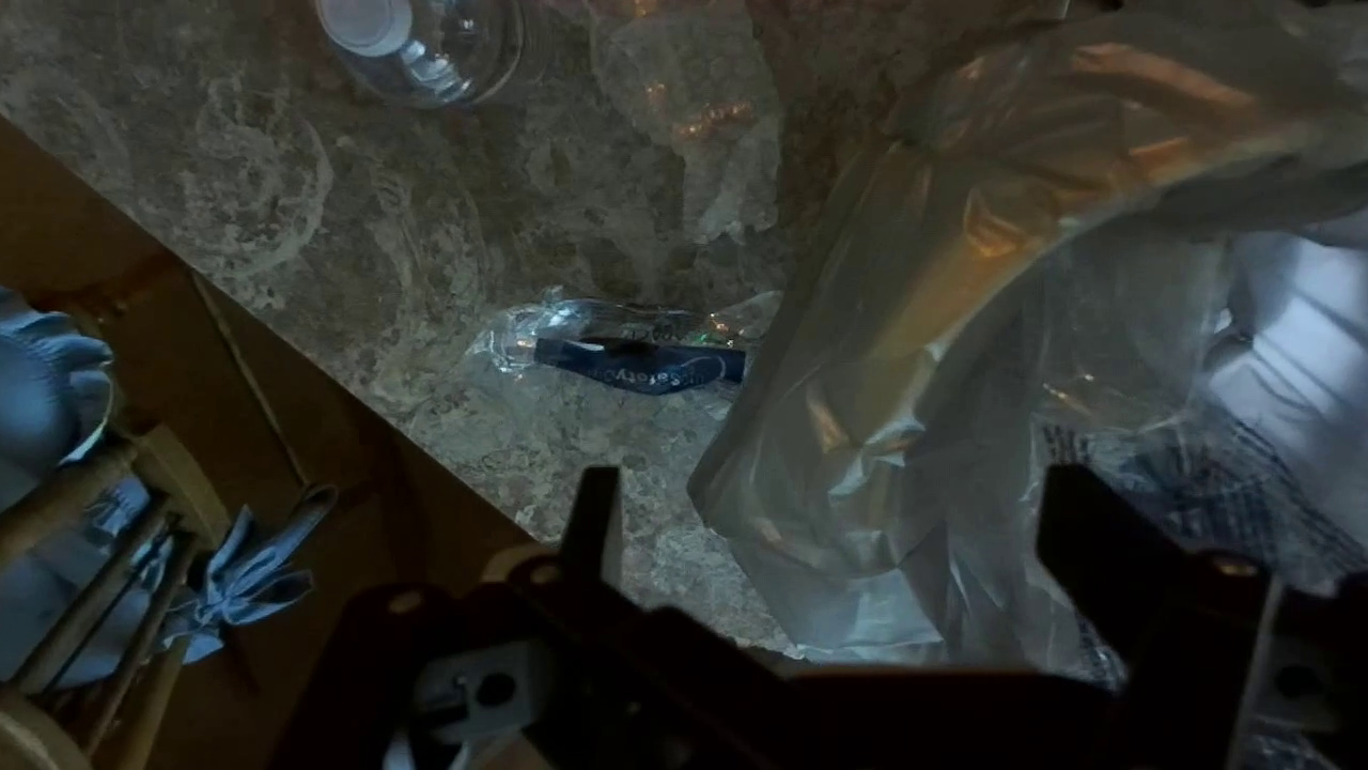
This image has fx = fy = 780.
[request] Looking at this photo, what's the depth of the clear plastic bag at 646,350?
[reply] 45.0 cm
